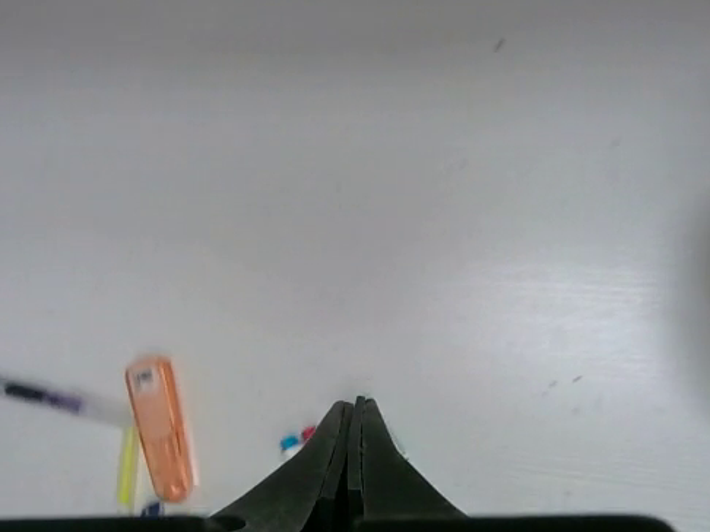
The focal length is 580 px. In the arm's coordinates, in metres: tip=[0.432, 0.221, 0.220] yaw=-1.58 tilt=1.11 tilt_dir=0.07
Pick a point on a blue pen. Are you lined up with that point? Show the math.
Blue pen: at (79, 405)
Spot straight below the gripper: (421, 443)
Gap right in the image ~ -0.208 m
Gap up in the image ~ 0.026 m
Image right, in the arm's axes = (cos(yaw), sin(yaw)) = (cos(-1.58), sin(-1.58)) = (-0.009, -1.000)
Image up, in the arm's axes = (-sin(yaw), cos(yaw)) = (1.000, -0.009)
Move = gap right * image right + gap up * image up = -0.208 * (-0.009, -1.000) + 0.026 * (1.000, -0.009) = (0.028, 0.208) m
New position = tip + move = (0.432, 0.221) + (0.028, 0.208) = (0.460, 0.429) m
Length of the move = sqrt(0.028**2 + 0.208**2) = 0.210 m
Lined up (within 0.02 m)? 0.210 >= 0.02, so no
